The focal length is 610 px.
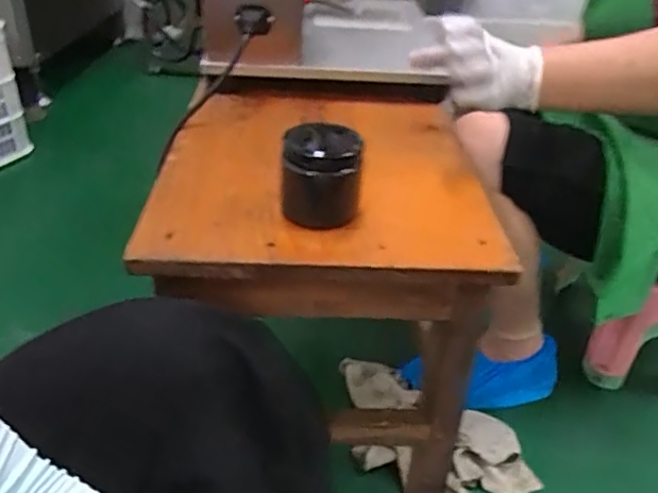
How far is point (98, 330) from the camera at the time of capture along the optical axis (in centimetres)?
44.0

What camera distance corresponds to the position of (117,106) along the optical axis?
2088mm

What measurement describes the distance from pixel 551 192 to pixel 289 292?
440mm

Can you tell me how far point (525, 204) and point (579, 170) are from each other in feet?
0.306

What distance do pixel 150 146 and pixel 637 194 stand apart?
1675 millimetres

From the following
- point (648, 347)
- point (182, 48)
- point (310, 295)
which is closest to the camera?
point (310, 295)

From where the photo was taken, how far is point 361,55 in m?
0.820

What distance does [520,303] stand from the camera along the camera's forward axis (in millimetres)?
880

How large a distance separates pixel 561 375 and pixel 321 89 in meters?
0.692

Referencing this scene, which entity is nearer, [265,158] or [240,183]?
[240,183]

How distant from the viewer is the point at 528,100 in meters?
0.624

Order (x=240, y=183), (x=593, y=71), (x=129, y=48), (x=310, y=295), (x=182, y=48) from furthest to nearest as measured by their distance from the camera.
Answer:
(x=129, y=48) > (x=182, y=48) > (x=593, y=71) > (x=240, y=183) > (x=310, y=295)

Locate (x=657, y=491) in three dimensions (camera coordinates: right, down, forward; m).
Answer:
(0.457, 0.341, 0.849)

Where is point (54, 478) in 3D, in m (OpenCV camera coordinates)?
(-0.145, 0.123, 0.324)

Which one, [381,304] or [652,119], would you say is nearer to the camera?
[381,304]

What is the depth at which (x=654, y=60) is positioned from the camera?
589 mm

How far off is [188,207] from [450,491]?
548 mm

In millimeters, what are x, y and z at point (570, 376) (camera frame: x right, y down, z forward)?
(419, 226, 1060)

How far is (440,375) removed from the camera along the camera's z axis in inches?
21.77

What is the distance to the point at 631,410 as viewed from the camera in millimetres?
968

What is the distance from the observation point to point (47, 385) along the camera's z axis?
423 millimetres

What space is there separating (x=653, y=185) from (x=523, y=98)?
10.87 inches

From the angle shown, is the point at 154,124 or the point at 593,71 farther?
the point at 154,124
